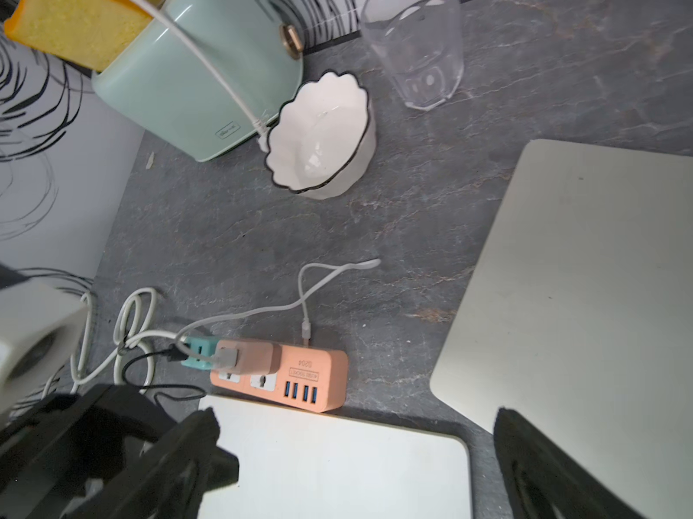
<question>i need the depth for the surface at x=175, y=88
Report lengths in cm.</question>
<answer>35.3cm</answer>
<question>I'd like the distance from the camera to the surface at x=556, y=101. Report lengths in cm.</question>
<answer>24.4cm</answer>
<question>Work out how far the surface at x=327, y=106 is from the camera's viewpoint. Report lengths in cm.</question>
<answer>36.4cm</answer>
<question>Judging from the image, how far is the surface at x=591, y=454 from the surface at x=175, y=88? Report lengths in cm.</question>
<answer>49.9cm</answer>
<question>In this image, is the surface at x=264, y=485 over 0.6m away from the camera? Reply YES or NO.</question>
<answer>NO</answer>
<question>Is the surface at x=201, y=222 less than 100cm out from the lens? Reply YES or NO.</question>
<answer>YES</answer>
